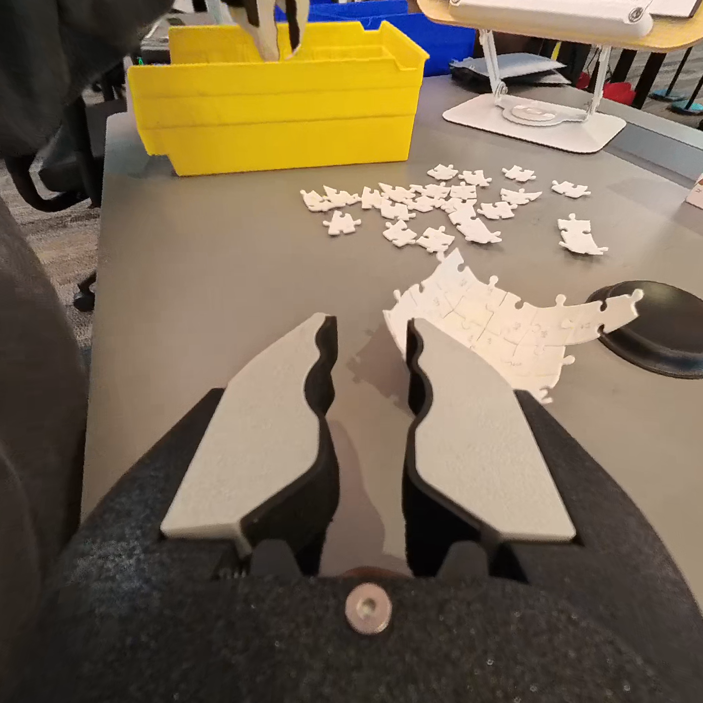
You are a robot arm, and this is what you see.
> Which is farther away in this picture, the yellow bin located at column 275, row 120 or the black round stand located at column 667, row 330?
the yellow bin
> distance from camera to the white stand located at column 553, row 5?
0.368 m
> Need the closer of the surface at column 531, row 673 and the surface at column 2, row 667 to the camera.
the surface at column 531, row 673
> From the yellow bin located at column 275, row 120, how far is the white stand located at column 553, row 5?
0.308 m
